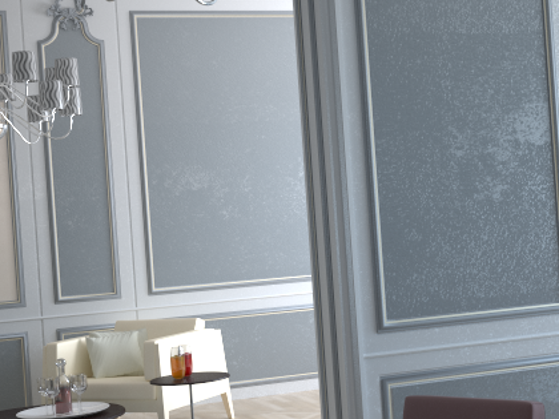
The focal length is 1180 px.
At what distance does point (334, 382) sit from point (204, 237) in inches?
142

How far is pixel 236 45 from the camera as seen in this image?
26.0ft

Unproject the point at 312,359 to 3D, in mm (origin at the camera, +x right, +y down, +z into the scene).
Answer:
(224, 1022, 8034)

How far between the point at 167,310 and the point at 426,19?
3.87 m

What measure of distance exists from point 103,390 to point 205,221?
1.56 meters

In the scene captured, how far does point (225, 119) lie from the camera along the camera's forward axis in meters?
7.90

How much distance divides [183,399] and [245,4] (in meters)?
2.77

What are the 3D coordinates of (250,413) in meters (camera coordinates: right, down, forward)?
(-0.17, 1.25, 7.28)

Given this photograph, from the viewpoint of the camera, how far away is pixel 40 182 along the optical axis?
754 cm

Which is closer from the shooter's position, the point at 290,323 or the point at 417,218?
the point at 417,218

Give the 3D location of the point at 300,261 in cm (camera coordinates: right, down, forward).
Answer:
(14, 35, 802)

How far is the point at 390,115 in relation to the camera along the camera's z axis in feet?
14.2

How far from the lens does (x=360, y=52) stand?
4.28 metres

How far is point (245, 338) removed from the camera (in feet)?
25.9

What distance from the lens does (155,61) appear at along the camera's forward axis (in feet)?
25.5

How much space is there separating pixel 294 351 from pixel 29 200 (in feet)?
6.56

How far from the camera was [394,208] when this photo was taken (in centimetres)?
431

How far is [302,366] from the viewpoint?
801 cm

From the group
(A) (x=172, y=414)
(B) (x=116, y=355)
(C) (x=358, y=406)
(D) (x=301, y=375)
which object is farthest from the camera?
(D) (x=301, y=375)

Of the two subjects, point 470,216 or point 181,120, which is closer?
point 470,216

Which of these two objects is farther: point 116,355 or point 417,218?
point 116,355

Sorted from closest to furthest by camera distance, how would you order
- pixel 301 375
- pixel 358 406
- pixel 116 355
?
pixel 358 406 → pixel 116 355 → pixel 301 375

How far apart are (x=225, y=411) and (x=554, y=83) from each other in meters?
3.67
